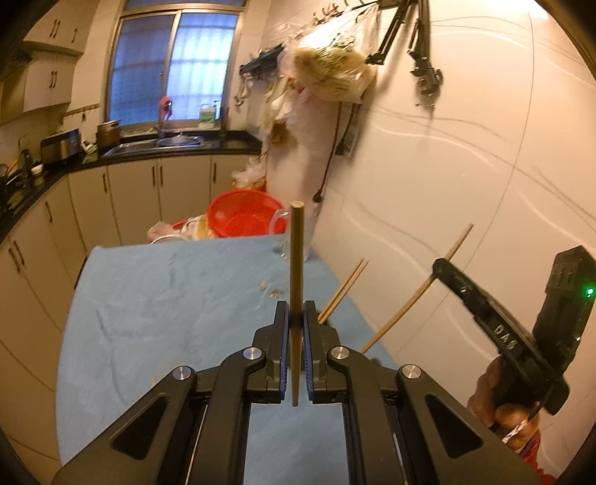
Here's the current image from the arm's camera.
Q1. Report the depth value at point column 254, row 181. No need to be exact.
A1. Approx. 134 centimetres.

Q2. Find the depth of point column 375, row 316. No need to be exact.
A2. Approx. 64 centimetres.

Q3. Please identify which of point column 397, row 341 and point column 451, row 328 is nearest the camera.
A3. Point column 451, row 328.

Q4. Distance between point column 397, row 341 and point column 375, row 316 please
No need to be exact.
A4. Approx. 11 centimetres.

